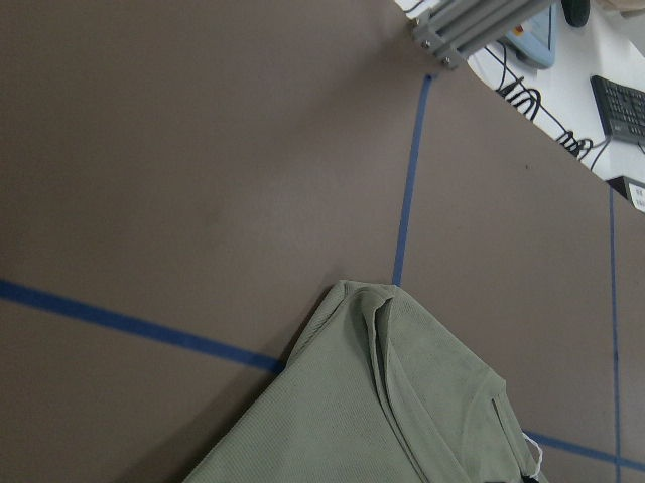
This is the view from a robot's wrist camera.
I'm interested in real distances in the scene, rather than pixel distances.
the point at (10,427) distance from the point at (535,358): 19 inches
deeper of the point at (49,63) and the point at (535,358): the point at (535,358)
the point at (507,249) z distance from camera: 21 inches
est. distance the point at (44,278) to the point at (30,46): 6 inches
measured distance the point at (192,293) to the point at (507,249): 14 inches
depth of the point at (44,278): 10 inches
